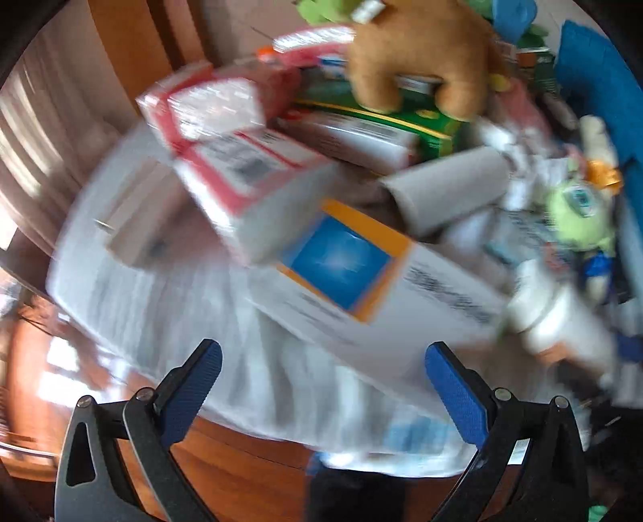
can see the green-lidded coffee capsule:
0
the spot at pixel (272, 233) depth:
15.1 centimetres
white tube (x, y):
(446, 189)
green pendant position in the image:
green pendant not visible
